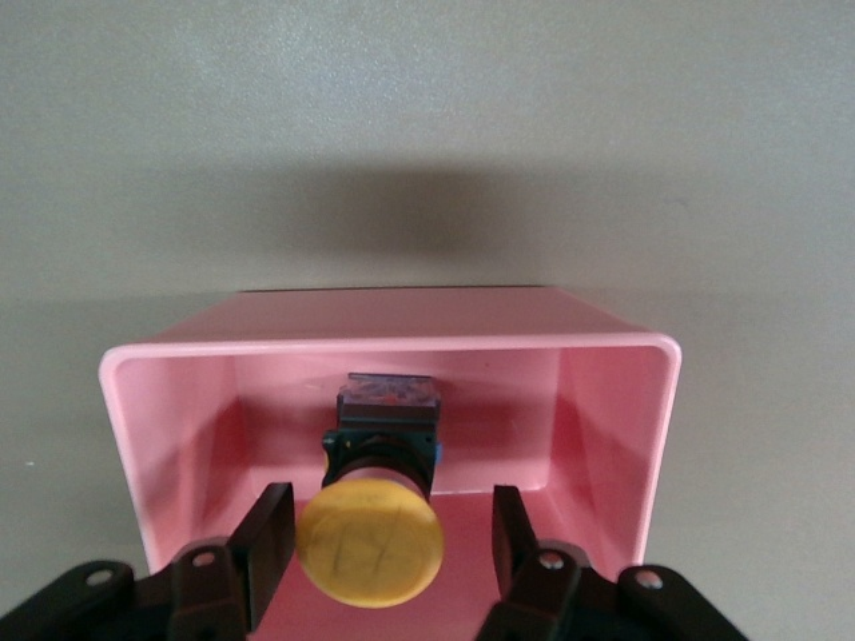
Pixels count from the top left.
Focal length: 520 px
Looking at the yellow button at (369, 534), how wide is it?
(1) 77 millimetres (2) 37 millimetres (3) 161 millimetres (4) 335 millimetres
(2) 37 millimetres
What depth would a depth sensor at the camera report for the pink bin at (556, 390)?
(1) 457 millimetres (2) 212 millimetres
(2) 212 millimetres
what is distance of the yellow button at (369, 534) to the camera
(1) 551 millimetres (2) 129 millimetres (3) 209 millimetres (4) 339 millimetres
(2) 129 millimetres
